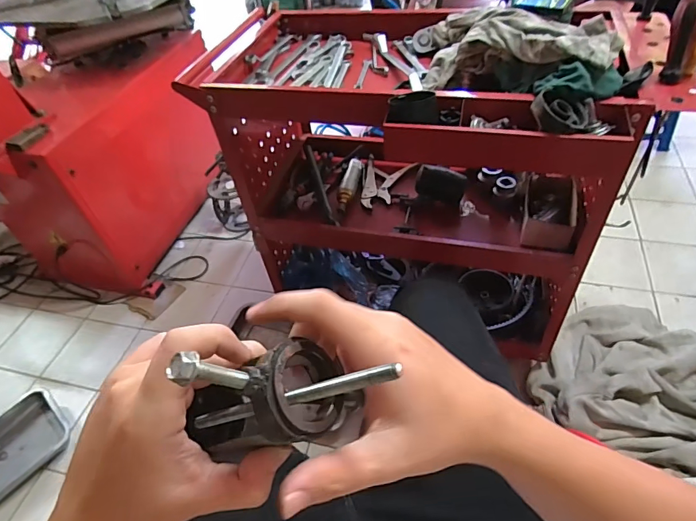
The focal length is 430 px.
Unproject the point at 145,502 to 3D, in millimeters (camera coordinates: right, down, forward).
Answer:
(-95, 114, 204)

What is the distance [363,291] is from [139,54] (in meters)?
0.970

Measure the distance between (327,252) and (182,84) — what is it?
1.754 feet

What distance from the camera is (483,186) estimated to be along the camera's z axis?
3.072 ft

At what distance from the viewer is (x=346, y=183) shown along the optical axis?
38.99 inches

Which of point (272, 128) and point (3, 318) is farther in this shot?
point (3, 318)

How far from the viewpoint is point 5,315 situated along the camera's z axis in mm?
1314

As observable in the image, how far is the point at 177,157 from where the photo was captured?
1320 mm

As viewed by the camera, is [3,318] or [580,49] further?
[3,318]

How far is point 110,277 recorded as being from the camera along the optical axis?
127.1cm

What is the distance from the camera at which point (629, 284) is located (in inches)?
45.07

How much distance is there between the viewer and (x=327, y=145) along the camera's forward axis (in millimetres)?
1108

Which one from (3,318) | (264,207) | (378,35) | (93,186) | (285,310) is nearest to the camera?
(285,310)

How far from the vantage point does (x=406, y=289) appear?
2.123ft

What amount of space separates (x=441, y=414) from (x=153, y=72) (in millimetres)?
1216

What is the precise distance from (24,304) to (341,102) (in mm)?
1142

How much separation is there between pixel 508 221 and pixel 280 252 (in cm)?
53.5

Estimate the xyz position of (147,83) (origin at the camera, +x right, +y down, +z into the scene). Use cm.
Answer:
(-52.3, -46.3, 113.4)

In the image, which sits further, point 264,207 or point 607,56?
point 264,207

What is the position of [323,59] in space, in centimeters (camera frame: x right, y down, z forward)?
(-4.7, -37.7, 81.6)

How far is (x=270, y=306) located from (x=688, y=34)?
632 mm

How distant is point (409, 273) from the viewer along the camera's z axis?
3.832 ft

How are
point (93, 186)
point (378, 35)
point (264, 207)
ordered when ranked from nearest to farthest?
point (378, 35) < point (264, 207) < point (93, 186)
